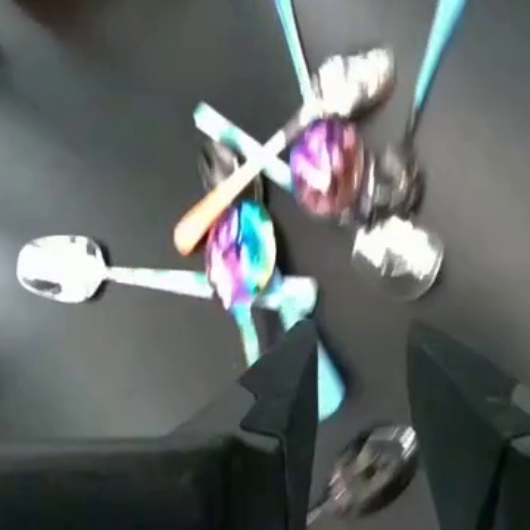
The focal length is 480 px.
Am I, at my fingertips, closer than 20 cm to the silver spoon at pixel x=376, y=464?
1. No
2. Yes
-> 2
